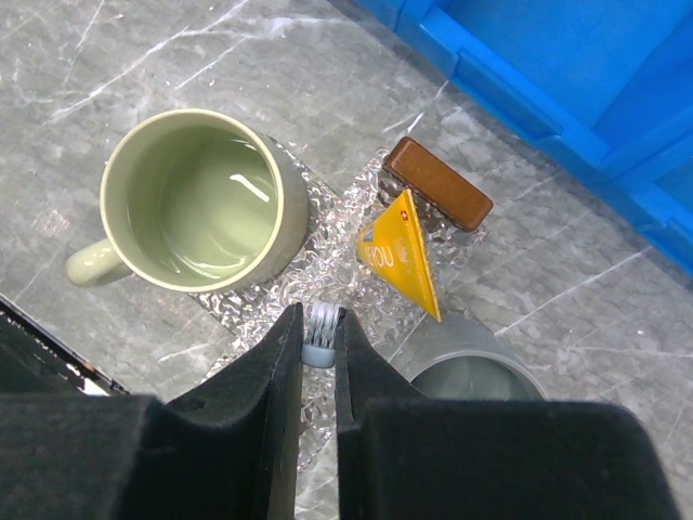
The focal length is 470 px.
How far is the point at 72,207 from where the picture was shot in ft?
1.039

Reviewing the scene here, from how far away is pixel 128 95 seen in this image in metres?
0.314

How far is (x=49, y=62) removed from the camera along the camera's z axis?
0.312 m

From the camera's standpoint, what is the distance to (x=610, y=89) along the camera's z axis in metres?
0.314

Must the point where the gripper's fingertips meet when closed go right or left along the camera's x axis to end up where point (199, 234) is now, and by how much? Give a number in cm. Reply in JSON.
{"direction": "left", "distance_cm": 8.9}

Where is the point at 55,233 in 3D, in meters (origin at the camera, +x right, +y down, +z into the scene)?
(-0.200, -0.018, 0.317)

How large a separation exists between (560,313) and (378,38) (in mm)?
224

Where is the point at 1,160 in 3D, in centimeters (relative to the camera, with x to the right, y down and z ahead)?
(-23.7, -6.8, 31.5)

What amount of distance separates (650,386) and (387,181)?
239 millimetres

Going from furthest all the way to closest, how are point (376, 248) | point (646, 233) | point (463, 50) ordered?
point (646, 233)
point (463, 50)
point (376, 248)

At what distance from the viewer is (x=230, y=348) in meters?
0.322

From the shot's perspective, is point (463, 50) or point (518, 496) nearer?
point (518, 496)

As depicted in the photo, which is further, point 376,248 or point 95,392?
point 95,392

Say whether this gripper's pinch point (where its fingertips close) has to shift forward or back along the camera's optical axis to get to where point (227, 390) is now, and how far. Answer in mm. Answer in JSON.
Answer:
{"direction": "back", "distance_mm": 68}

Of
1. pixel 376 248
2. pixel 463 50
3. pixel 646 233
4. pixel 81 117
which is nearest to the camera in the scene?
pixel 376 248

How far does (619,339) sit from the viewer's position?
325 mm

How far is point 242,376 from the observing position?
0.088m

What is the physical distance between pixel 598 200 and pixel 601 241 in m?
0.027

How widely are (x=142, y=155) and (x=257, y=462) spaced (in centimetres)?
21.7

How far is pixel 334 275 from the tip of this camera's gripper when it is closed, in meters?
0.171

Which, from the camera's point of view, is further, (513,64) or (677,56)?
(513,64)

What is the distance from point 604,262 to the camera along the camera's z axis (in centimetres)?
32.3

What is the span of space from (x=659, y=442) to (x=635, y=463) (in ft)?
1.237

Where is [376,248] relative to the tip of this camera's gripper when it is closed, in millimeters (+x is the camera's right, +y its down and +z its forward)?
(22, -23, 63)

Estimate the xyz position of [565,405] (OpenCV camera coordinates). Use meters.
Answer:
(0.015, 0.010, 0.033)

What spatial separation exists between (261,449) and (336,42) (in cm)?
30.0

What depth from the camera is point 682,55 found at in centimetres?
26.6
